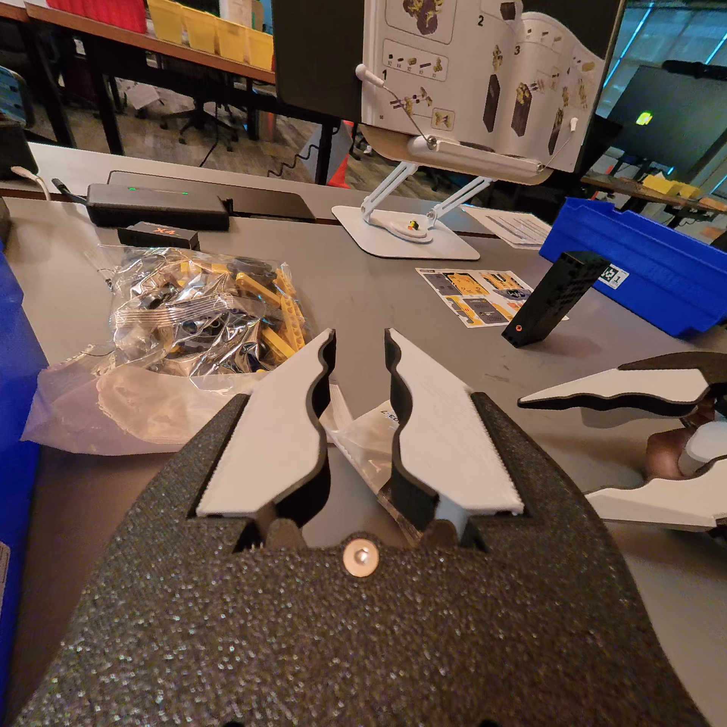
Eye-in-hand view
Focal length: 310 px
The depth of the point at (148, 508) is six centimetres.
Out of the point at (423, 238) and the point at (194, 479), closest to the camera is the point at (194, 479).
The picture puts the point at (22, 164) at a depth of thirty-three centimetres.
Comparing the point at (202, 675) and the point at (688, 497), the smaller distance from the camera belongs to the point at (202, 675).
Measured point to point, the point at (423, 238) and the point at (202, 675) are fifty-three centimetres apart.
